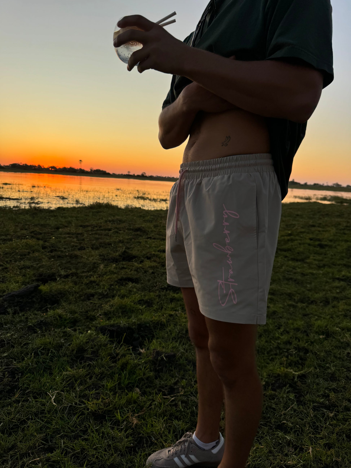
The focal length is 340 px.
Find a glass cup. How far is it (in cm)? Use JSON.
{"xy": [127, 46], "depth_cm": 80.8}
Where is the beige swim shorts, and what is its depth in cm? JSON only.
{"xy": [225, 234], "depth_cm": 74.3}
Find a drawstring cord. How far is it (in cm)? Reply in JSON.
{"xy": [178, 200], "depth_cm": 88.8}
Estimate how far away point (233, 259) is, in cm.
73.6
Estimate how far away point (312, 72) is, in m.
0.687
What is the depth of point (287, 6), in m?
0.697
